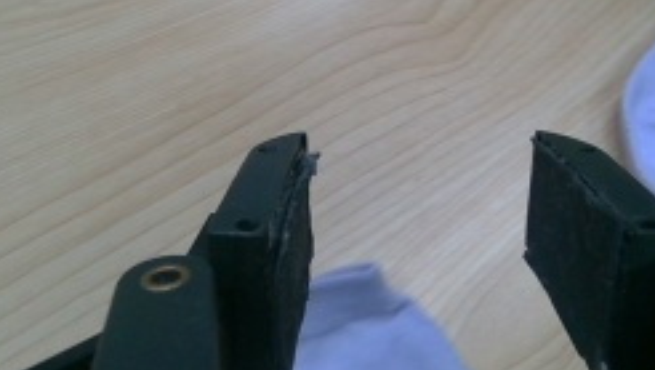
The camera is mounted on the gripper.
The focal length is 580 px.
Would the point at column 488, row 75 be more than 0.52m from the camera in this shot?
No
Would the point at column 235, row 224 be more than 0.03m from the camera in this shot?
Yes
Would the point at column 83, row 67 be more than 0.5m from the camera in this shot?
No
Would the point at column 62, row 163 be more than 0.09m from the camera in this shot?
Yes
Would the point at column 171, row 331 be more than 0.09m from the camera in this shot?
No
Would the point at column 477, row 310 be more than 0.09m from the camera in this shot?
Yes
